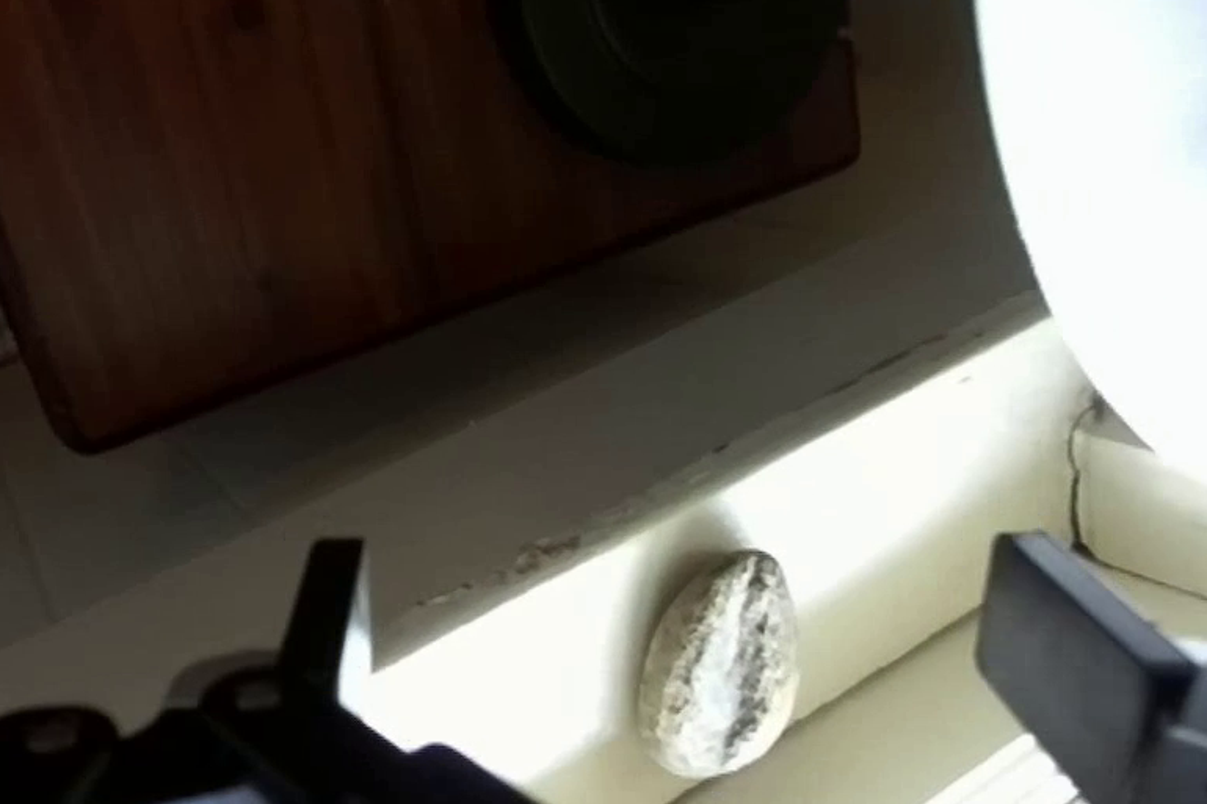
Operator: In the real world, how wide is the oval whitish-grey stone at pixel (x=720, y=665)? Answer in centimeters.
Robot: I'd say 3.9 cm.
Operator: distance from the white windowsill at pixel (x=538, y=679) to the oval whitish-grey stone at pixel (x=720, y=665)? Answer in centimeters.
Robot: roughly 4.4 cm
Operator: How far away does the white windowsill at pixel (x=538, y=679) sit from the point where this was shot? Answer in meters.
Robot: The white windowsill at pixel (x=538, y=679) sits about 0.281 m away.
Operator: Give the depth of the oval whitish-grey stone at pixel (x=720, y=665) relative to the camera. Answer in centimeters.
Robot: Depth: 27.2 cm.
